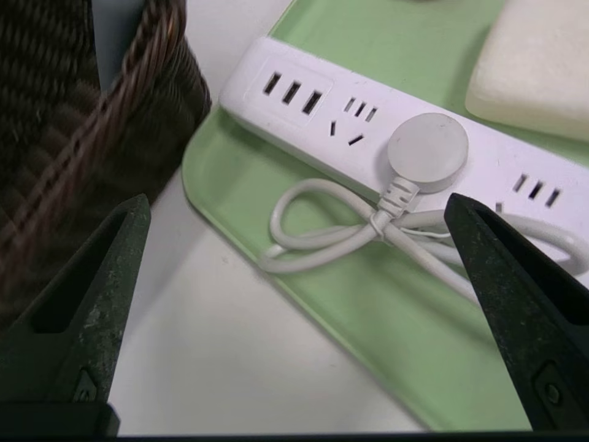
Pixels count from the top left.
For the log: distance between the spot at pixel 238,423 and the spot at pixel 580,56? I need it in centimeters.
24.2 cm.
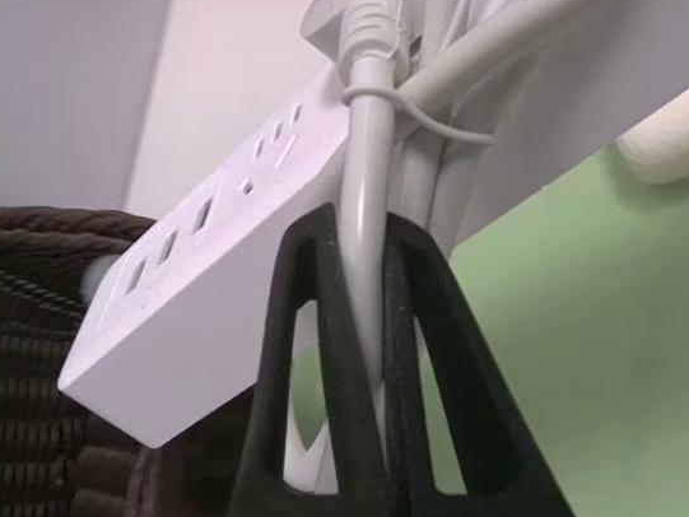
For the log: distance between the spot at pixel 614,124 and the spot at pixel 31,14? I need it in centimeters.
34.7 cm.
